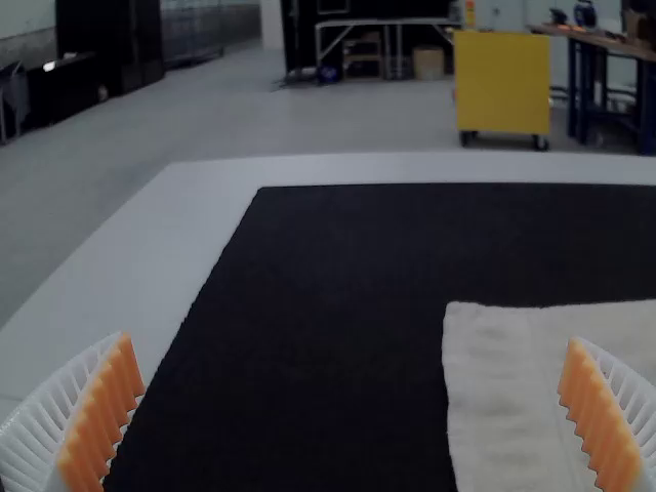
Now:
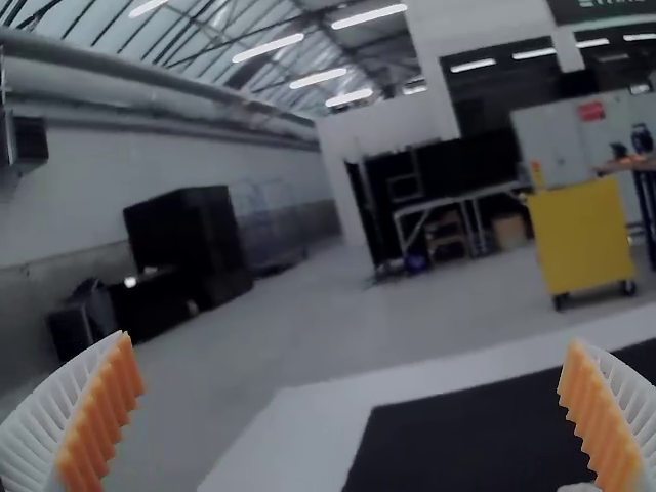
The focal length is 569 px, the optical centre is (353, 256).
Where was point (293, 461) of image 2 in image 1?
[168, 233]
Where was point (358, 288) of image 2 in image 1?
[266, 89]
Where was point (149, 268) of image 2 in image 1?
[68, 53]
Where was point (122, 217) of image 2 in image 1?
[53, 6]
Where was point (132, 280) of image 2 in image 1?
[51, 64]
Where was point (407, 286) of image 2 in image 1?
[315, 94]
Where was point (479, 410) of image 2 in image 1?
[368, 206]
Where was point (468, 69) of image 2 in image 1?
out of view
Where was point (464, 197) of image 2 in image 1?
[390, 21]
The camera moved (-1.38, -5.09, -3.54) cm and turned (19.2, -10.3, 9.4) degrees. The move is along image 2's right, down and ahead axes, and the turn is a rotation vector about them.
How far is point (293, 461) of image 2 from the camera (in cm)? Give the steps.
Match in image 1: (168, 233)
Lens distortion: too large to triangulate
Depth ≈ 80.8 cm
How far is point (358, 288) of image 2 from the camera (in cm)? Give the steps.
Match in image 1: (266, 89)
Lens distortion: too large to triangulate
Depth ≈ 744.8 cm
